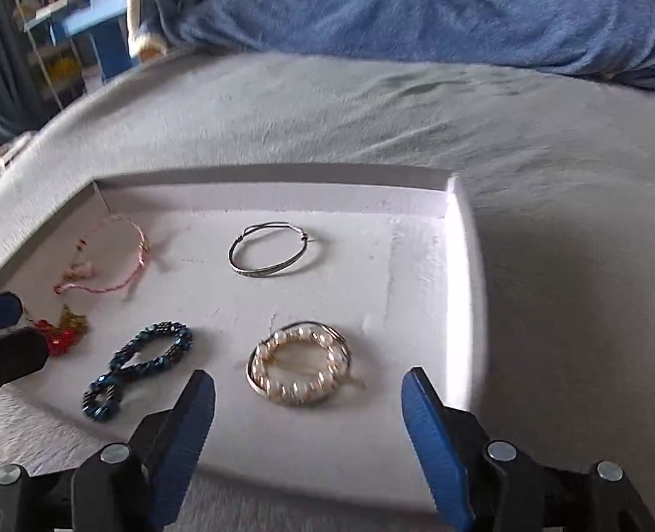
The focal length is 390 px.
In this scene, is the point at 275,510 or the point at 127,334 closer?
the point at 275,510

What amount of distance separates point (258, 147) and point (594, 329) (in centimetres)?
33.1

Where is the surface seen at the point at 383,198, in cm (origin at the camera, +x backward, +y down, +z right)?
(-24.3, -4.3, 3.6)

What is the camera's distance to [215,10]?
76.5cm

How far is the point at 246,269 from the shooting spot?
8.93 inches

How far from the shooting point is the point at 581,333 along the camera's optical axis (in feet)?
0.559

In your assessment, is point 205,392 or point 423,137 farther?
point 423,137

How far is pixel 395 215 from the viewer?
9.69 inches

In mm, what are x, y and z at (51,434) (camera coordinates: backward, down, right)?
(-148, 86, -142)

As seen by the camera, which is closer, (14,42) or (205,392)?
(205,392)

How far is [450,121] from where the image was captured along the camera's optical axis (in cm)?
38.3

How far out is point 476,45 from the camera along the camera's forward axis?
0.640 meters

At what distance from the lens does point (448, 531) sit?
0.112 m

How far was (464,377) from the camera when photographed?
5.19 inches

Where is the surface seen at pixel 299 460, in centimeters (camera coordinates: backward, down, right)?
(-14.0, 7.7, -1.0)

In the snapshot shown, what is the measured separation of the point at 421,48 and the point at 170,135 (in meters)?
0.540

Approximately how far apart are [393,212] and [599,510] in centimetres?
21.3

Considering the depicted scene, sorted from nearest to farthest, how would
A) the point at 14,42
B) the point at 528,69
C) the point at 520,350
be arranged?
the point at 520,350
the point at 528,69
the point at 14,42

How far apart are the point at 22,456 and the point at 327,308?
187mm

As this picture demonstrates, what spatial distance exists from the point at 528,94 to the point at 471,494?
22.13 inches

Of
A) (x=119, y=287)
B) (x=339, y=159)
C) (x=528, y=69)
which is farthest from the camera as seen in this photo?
(x=528, y=69)

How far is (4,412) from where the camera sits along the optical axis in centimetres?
15.7

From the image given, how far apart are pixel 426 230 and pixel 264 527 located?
0.609 feet
